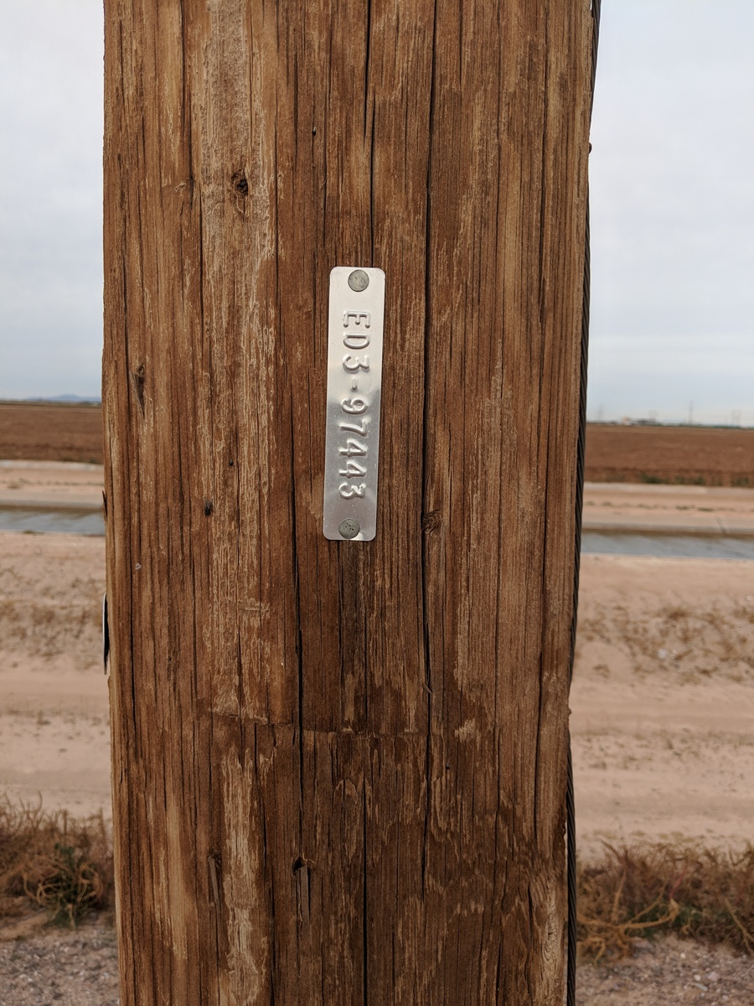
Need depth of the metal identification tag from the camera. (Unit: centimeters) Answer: 60.2
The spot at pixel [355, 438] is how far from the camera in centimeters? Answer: 60.4
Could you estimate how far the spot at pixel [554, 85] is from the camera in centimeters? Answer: 60.1
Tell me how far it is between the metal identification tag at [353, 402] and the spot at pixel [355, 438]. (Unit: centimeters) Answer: 2.0
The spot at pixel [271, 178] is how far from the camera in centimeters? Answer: 59.6
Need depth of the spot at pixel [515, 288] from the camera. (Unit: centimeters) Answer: 60.5
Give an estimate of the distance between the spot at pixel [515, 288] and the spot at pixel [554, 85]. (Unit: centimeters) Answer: 11.3
